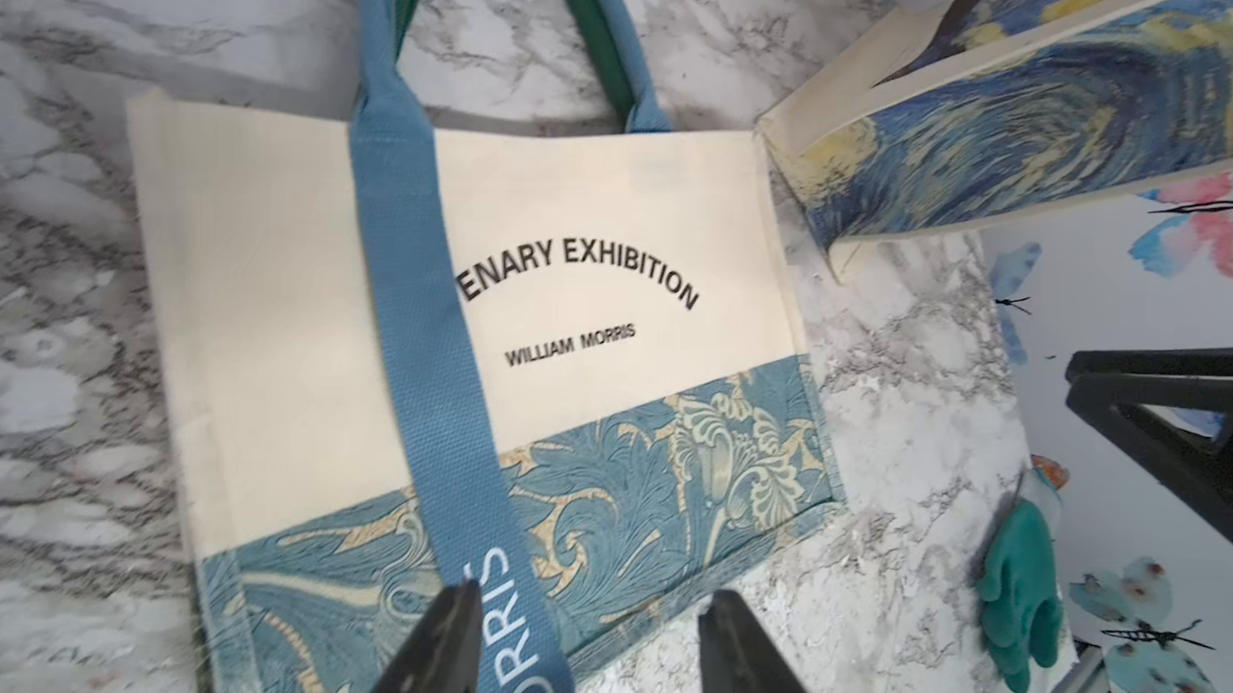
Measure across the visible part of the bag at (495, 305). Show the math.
Physical size: about 35.2 cm
Edge pixels: (163, 364), (783, 255)
Size in pixels = sqrt((783 - 163)^2 + (364 - 255)^2) = 630 px
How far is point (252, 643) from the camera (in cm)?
19.2
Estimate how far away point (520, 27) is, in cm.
33.4
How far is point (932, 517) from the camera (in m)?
0.49
